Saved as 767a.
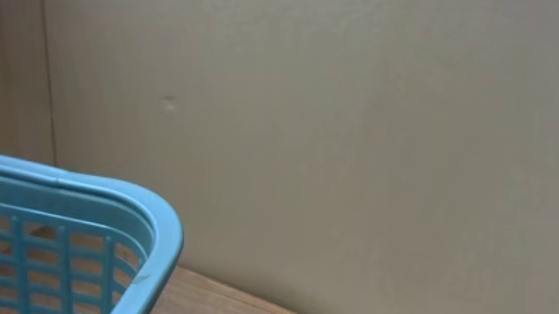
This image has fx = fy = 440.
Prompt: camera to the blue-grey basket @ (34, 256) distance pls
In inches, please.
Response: The blue-grey basket @ (34, 256) sits about 14.4 in away.

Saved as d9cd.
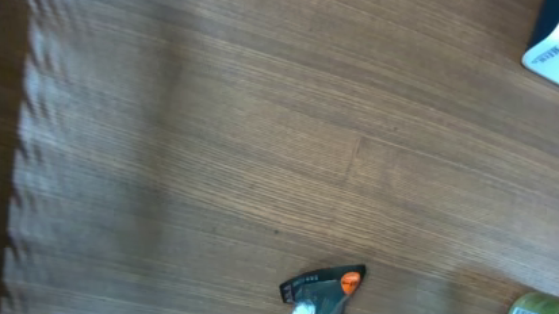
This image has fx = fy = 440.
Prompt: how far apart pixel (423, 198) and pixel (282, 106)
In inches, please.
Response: 6.1 in

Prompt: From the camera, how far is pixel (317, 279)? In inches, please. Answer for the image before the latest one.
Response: Roughly 23.6 in from the viewpoint.

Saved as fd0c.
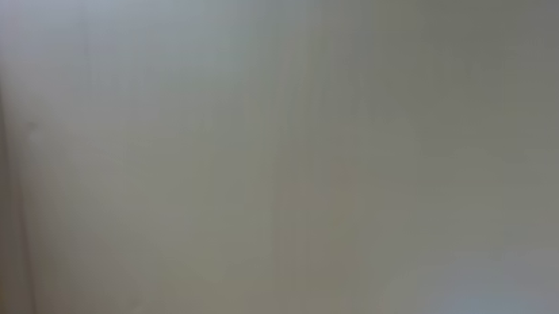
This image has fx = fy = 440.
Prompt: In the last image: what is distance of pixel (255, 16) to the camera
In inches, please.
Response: That's 27.2 in.

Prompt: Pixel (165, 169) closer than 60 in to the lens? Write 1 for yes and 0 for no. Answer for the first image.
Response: 1

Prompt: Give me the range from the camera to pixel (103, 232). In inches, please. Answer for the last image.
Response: It's about 29.8 in away.

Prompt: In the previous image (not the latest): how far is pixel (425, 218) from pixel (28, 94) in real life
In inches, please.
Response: My estimate is 13.6 in.

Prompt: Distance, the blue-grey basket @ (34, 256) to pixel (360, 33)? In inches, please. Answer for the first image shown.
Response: Around 14.1 in, point to point.

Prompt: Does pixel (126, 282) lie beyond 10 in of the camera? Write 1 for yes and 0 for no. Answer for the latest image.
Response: 1

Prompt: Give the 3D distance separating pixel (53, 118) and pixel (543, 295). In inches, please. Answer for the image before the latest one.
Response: About 17.9 in apart.

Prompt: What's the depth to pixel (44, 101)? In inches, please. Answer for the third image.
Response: I'd estimate 29.6 in.

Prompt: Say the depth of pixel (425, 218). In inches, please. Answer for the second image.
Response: About 15.5 in.

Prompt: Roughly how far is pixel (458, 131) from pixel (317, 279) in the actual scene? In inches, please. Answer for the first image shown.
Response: It comes to 11.1 in.

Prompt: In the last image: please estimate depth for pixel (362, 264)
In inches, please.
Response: Roughly 27.3 in.

